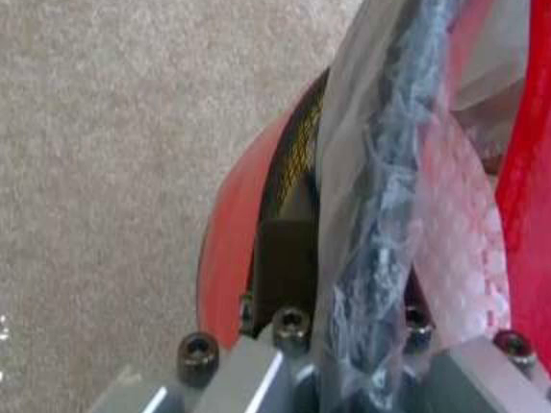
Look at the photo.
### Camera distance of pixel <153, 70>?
roughly 19.5 in

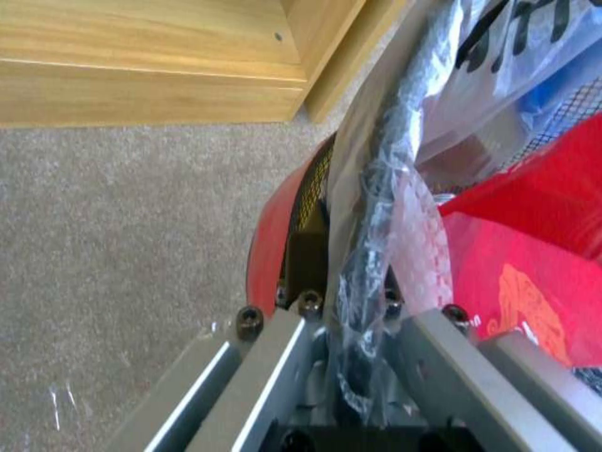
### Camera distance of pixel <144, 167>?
roughly 16.7 in

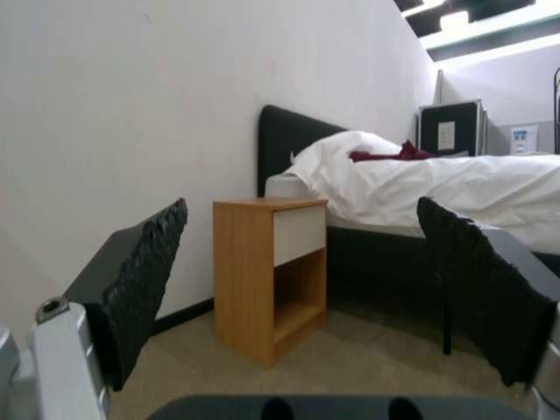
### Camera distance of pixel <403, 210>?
roughly 44.1 in

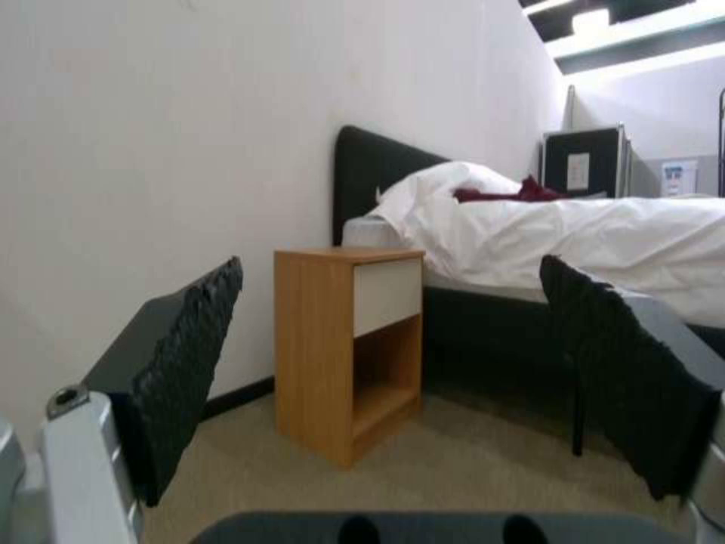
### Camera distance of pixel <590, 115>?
roughly 191.9 in

